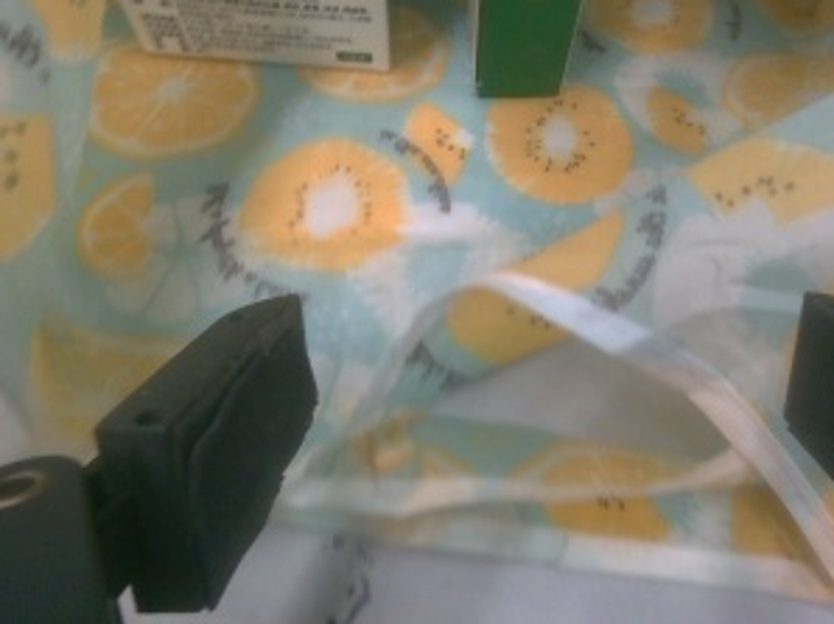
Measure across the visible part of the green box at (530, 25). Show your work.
Real size ≈ 2.8 cm
Edge pixels: (474, 25), (575, 25)
Size in the image = 575 - 474 = 101 px
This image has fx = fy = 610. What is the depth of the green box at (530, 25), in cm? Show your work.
Depth = focal length · real size / size in the image = 610 · 2.8 / 101 = 16.9 cm
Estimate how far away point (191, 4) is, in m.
0.165
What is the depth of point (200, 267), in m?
0.159
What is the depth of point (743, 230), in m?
0.115
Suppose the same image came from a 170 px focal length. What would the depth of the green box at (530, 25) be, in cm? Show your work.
Depth = focal length · real size / size in the image = 170 · 2.8 / 101 = 4.7 cm
